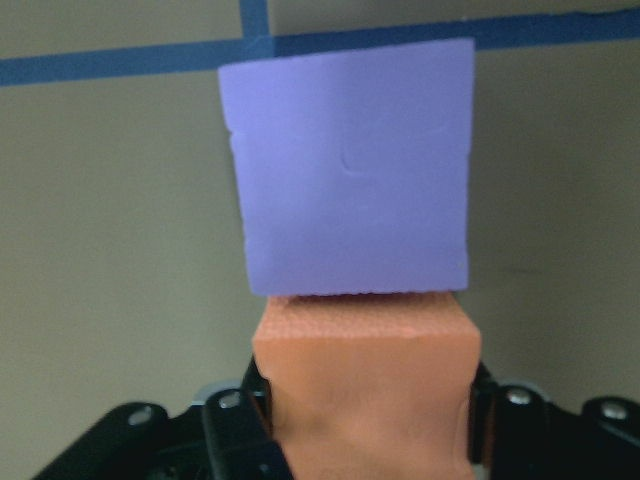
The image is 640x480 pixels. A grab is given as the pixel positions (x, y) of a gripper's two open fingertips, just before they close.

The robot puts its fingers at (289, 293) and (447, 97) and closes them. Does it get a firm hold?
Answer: No

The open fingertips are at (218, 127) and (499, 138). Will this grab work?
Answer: Yes

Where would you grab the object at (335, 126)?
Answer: [[231, 165], [496, 151]]

